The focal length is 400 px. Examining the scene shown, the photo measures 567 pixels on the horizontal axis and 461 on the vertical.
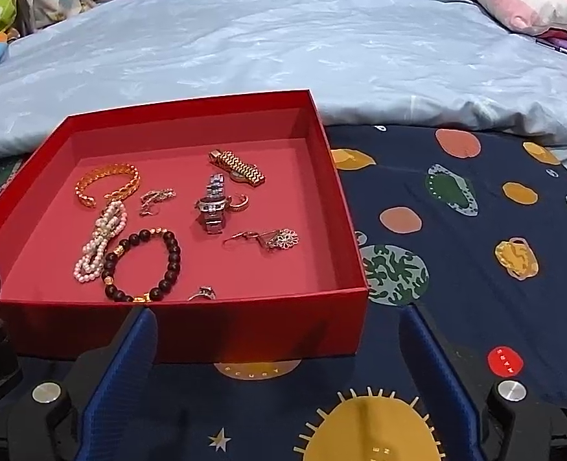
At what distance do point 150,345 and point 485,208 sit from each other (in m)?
0.268

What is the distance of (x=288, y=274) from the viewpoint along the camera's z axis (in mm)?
243

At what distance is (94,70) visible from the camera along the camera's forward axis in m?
0.489

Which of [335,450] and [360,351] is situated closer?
[335,450]

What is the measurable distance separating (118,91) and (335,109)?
25.1cm

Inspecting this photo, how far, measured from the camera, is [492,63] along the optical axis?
49.7cm

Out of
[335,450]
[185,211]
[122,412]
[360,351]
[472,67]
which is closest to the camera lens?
[122,412]

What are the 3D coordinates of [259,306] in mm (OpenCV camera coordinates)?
(-10, 32, 166)

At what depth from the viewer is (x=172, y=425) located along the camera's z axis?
0.558 ft

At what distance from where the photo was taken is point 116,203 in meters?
0.278

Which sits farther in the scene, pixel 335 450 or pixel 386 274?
pixel 386 274

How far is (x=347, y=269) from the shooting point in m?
0.207

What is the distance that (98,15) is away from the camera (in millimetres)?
820

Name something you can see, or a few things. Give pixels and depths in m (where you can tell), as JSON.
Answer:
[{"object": "dark bead bracelet", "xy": [143, 266]}, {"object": "gold cuff", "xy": [107, 185], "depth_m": 0.330}, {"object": "gold watch band", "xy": [237, 166]}, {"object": "ring", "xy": [203, 294]}, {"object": "earring", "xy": [269, 238], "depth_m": 0.268}, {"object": "red tray", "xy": [250, 341], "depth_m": 0.183}]

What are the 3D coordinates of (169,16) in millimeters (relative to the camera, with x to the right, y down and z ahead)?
(-251, -469, 769)

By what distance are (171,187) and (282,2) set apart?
67.2 cm

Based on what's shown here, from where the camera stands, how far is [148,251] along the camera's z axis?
10.37 inches

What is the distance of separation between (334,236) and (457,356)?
0.538 ft
